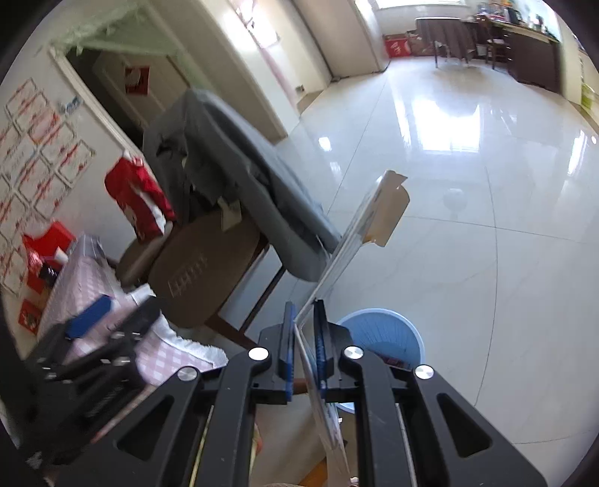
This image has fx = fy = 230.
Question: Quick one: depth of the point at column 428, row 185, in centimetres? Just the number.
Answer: 95.0

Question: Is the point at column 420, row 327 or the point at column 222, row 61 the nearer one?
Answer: point at column 420, row 327

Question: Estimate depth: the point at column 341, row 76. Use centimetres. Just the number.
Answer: 243.0

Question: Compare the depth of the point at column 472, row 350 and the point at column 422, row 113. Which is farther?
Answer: point at column 422, row 113

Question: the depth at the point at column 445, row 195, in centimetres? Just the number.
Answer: 87.5

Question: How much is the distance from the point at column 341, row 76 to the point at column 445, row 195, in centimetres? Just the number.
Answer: 262.5

